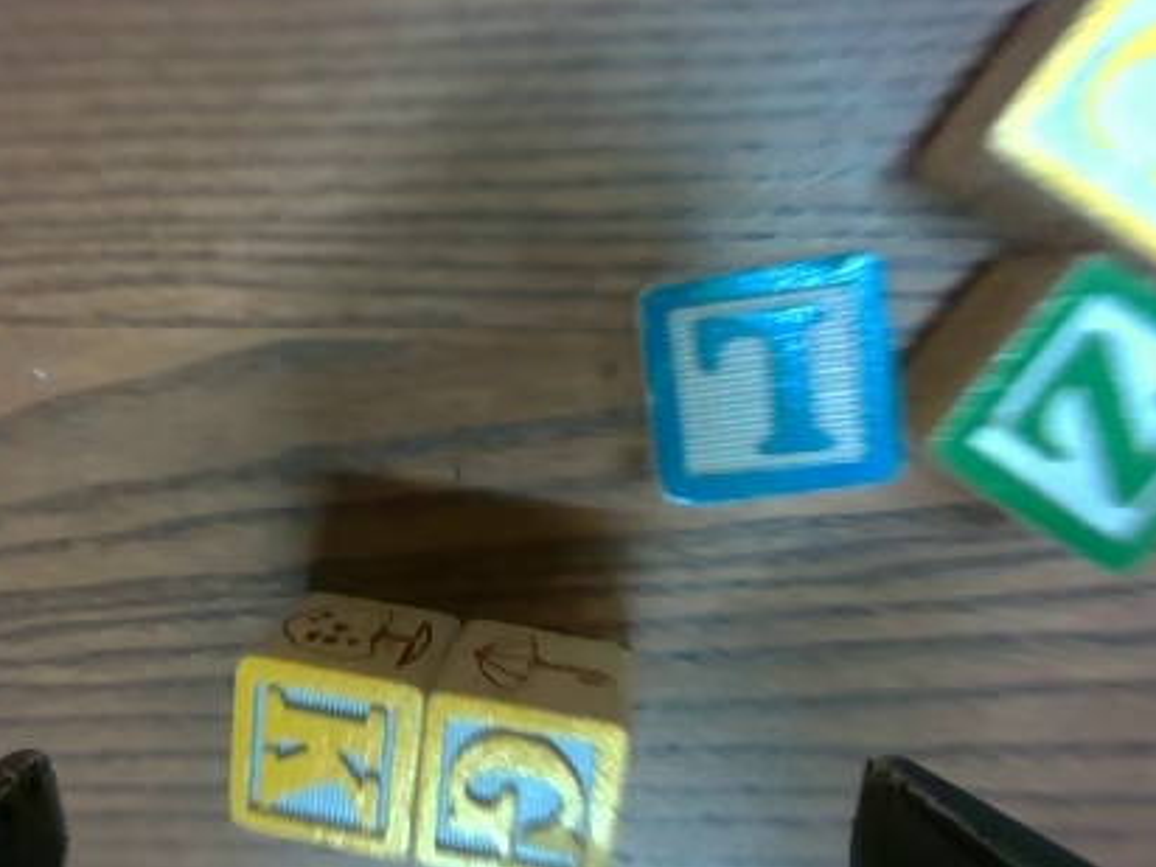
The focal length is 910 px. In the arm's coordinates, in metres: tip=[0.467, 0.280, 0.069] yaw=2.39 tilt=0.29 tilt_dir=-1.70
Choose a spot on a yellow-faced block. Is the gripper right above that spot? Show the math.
Yellow-faced block: at (526, 722)
Going straight down, the gripper lands at: (518, 595)
Offset right in the image ≈ 0.004 m
Offset up in the image ≈ -0.009 m
Image right, in the arm's axes = (cos(yaw), sin(yaw)) = (cos(2.39), sin(2.39)) = (-0.731, 0.683)
Image up, in the arm's axes = (-sin(yaw), cos(yaw)) = (-0.683, -0.731)
Move = offset right × image right + offset up × image up = 0.004 × (-0.731, 0.683) + (-0.009) × (-0.683, -0.731) = (0.003, 0.009) m
Target = tip + move = (0.467, 0.280) + (0.003, 0.009) = (0.470, 0.289) m
Distance to move = √(0.003² + 0.009²) = 0.009 m
Lined up (within 0.02 m)? 0.009 < 0.02, so yes
